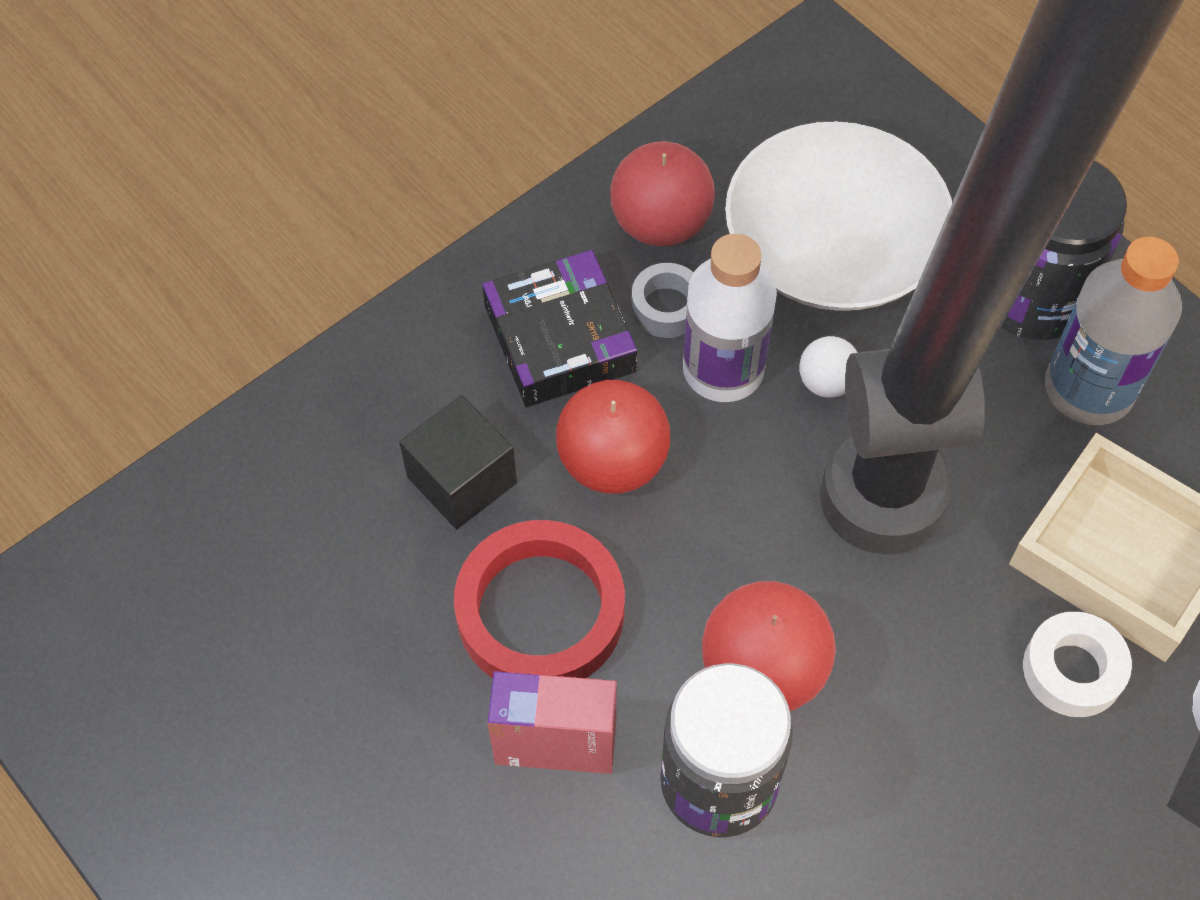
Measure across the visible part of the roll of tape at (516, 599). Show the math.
Real span ≈ 10.3 cm
Edges: (454, 599), (624, 599)
Span in pixels = 624 − 454 = 170 px
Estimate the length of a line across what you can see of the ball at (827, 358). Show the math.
Real span ≈ 3.8 cm
Edges: (816, 394), (834, 337)
Span in pixels = √((834 − 816)² + (394 − 337)²) = 60 px
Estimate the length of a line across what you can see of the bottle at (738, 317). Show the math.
Real span ≈ 5.3 cm
Edges: (686, 314), (772, 320)
Span in pixels = √((772 − 686)² + (320 − 314)²) = 86 px
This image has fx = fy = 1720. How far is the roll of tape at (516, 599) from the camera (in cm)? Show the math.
Distance from the camera = focal length × real span ÷ span in pixels = 1720 × 10.3 ÷ 170 = 104.2 cm
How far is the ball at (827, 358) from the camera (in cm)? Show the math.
Distance from the camera = focal length × real span ÷ span in pixels = 1720 × 3.8 ÷ 60 = 108.9 cm
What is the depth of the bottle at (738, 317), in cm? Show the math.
Distance from the camera = focal length × real span ÷ span in pixels = 1720 × 5.3 ÷ 86 = 106.0 cm
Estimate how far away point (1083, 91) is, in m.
0.637
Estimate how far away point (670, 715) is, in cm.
93.2
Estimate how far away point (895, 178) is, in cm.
119.2
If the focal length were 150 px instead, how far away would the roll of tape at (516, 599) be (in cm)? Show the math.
Distance from the camera = focal length × real span ÷ span in pixels = 150 × 10.3 ÷ 170 = 9.1 cm
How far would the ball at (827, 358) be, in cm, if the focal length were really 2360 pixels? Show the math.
Distance from the camera = focal length × real span ÷ span in pixels = 2360 × 3.8 ÷ 60 = 149.5 cm
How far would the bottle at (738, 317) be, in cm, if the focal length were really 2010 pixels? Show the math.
Distance from the camera = focal length × real span ÷ span in pixels = 2010 × 5.3 ÷ 86 = 123.9 cm
